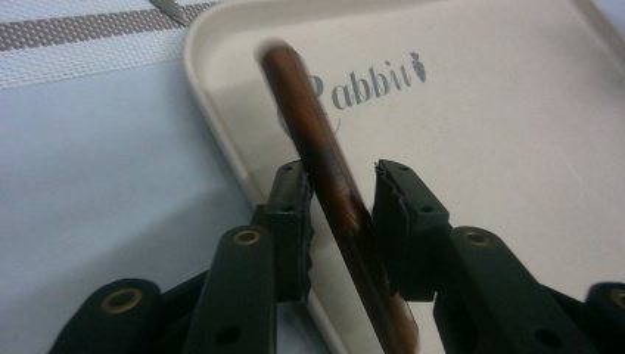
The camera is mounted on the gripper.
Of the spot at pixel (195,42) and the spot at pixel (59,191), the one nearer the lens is the spot at pixel (59,191).
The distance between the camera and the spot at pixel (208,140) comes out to 4.8 in.
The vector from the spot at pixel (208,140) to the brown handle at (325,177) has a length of 2.1 in.
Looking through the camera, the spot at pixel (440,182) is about 6.1 in away.
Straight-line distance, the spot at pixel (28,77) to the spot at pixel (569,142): 11.4 in.
